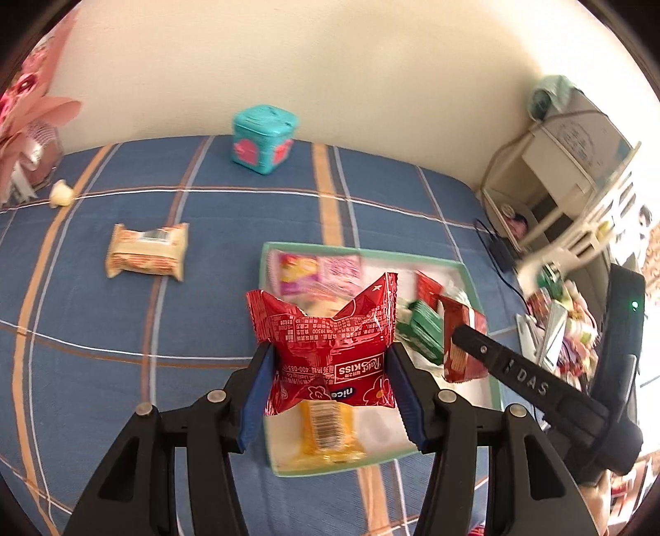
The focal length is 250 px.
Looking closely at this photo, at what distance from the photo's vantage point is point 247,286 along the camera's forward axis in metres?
0.261

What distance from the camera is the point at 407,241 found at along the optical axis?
0.367 m

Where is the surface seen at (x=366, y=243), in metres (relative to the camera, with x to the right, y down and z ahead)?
(0.051, -0.055, 0.339)

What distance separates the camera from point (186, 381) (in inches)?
7.85

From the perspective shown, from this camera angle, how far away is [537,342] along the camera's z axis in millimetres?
340

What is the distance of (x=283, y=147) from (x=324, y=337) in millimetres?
328

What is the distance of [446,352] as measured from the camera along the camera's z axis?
19.2cm

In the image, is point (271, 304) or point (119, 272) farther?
point (119, 272)

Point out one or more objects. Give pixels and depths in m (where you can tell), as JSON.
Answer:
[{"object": "bright red snack bag", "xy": [326, 351], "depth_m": 0.104}, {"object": "pink bouquet", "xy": [25, 124]}, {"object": "small cream cup", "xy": [62, 194]}, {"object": "teal toy box", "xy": [264, 138], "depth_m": 0.292}, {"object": "beige biscuit pack", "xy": [147, 252], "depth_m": 0.211}, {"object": "green-rimmed tray", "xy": [363, 252], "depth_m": 0.298}]

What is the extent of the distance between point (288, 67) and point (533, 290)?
2.266 feet

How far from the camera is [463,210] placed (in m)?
0.482

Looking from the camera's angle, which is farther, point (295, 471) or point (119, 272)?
point (119, 272)

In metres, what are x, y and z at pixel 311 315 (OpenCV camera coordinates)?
(-0.015, 0.029, 0.225)

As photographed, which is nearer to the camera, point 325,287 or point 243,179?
point 325,287

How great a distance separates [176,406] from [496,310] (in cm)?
47.5

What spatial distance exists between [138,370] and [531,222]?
3.474 feet

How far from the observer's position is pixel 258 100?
0.359 m

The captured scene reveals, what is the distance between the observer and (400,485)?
0.202 m
